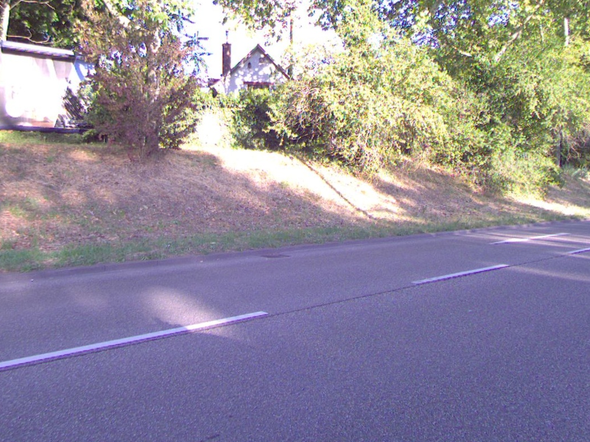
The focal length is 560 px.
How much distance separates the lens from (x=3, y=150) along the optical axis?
45.0 feet

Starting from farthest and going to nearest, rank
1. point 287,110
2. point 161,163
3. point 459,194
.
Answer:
point 459,194 > point 287,110 > point 161,163

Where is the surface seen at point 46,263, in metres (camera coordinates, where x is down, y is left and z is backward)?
(0.65, 3.92, -8.57)

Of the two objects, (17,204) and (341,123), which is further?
(341,123)

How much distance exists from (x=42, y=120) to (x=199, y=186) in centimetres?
755

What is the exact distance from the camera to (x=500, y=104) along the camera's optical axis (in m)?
27.9

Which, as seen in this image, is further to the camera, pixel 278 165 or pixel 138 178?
pixel 278 165

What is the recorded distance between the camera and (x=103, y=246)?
9884mm

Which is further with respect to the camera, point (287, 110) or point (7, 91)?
point (287, 110)

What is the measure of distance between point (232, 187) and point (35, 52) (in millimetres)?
8876

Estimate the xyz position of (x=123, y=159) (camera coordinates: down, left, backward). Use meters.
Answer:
(-1.65, 4.81, -15.28)

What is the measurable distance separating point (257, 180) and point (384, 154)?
5.29m

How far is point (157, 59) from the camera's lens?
1448 centimetres

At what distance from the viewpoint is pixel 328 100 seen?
18783 mm

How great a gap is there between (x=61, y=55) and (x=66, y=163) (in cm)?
701

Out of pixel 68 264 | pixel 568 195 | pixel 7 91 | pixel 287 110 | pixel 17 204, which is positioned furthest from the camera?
pixel 568 195

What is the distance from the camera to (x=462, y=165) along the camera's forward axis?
2706cm

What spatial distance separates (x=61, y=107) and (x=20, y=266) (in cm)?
1282

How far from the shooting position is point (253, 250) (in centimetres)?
1134

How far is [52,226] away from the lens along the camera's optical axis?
1120 cm

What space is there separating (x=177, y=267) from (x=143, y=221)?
3719 mm

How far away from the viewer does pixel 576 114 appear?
85.8ft

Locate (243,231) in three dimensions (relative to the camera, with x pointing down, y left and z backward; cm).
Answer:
(22, 118, -1267)
